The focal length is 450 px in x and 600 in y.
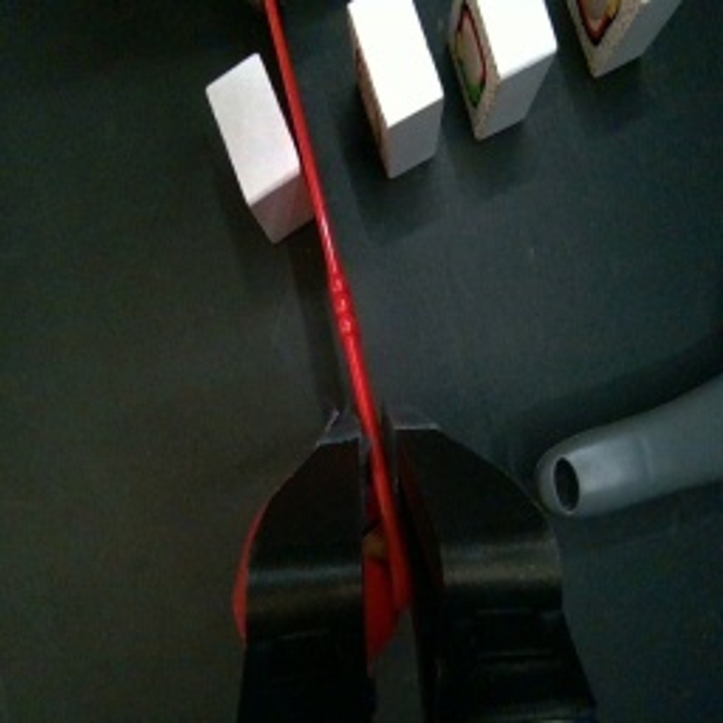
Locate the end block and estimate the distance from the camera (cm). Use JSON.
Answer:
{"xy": [261, 142], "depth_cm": 14.3}

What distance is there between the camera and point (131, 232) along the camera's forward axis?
185 mm

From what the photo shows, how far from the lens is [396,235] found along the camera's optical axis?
181mm

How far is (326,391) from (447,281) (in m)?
0.059

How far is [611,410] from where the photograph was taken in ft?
0.560

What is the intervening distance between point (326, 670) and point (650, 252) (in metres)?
0.177

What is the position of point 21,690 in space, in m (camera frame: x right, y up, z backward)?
(-0.130, -0.094, -0.167)

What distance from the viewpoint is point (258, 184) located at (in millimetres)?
142

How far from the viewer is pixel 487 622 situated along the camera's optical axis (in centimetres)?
7.2

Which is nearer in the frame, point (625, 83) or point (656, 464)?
point (656, 464)

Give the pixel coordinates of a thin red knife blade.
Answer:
(312, 199)

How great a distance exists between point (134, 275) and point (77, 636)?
0.354ft

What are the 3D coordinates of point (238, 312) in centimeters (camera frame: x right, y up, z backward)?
(-5.1, 1.4, -18.0)

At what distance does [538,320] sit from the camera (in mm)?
175

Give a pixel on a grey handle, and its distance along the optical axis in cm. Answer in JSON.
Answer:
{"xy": [636, 453], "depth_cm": 14.7}

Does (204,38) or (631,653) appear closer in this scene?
(631,653)

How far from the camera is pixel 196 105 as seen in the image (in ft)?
0.622

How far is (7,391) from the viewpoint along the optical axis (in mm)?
179

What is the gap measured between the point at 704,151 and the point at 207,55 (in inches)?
8.34
